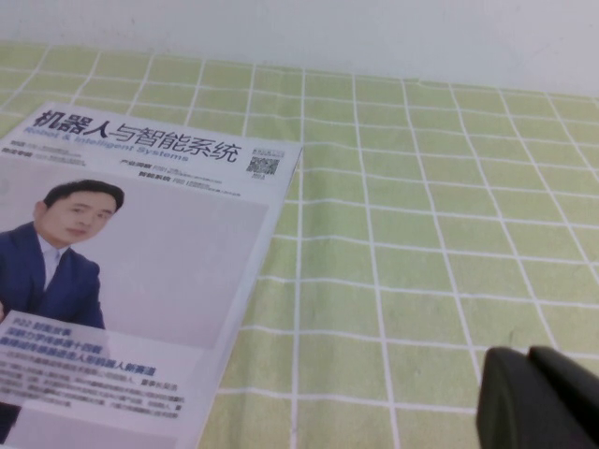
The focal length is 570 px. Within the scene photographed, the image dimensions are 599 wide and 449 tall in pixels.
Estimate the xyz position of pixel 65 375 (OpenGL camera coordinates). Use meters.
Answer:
(-0.111, -0.067, -0.275)

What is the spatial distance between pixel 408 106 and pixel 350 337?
0.915 ft

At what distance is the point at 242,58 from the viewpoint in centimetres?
55.0

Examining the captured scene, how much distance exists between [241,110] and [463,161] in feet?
0.617

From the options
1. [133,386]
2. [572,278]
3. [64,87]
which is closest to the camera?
[133,386]

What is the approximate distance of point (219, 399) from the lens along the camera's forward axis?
273 mm

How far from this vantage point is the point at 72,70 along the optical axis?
1.676ft

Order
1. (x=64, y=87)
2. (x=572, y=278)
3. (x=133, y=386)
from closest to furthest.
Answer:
(x=133, y=386)
(x=572, y=278)
(x=64, y=87)

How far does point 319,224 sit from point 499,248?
120 millimetres

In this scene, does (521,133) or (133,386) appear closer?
(133,386)

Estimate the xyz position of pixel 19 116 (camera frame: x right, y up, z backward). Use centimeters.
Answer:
(-21.6, 9.4, -44.5)

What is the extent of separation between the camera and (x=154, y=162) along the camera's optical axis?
1.363ft

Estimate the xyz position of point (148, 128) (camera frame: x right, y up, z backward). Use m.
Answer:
(-0.117, 0.085, -0.449)

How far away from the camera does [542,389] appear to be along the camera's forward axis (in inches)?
3.73

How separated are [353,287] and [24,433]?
184 millimetres

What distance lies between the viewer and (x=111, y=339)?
29.3cm

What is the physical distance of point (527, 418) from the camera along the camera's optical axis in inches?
3.41

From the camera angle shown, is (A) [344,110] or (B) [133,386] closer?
(B) [133,386]

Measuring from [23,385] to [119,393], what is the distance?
4.4cm

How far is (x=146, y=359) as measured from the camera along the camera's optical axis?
0.286 meters

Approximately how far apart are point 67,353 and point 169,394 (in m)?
0.057

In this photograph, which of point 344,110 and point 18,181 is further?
point 344,110

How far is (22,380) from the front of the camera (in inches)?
10.66
